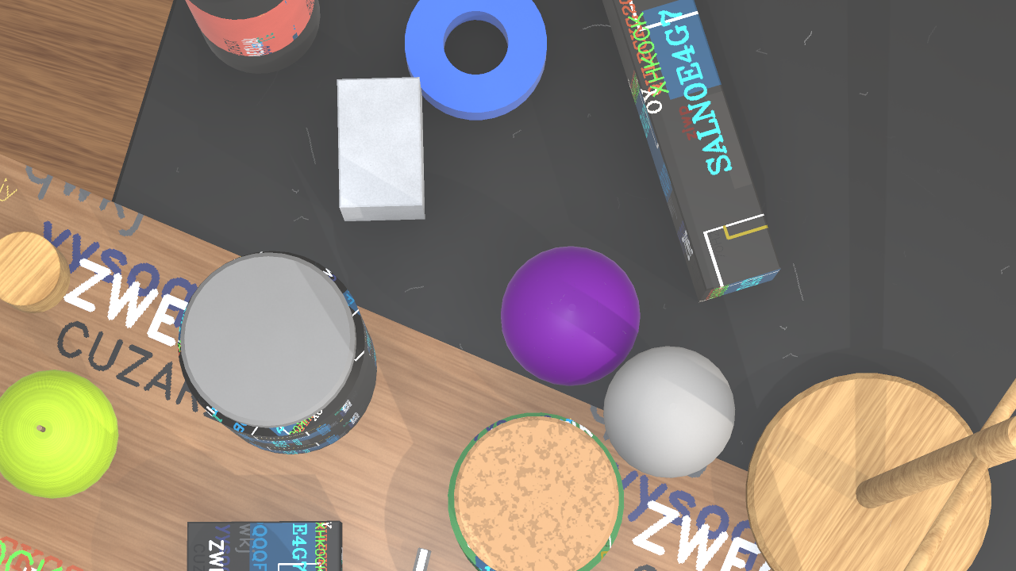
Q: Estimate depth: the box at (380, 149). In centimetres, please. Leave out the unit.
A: 126
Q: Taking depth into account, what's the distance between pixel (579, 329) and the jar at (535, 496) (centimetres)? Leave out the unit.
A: 10
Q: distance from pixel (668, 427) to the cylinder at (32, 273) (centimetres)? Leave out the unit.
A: 31
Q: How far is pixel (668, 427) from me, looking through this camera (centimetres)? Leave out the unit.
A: 122
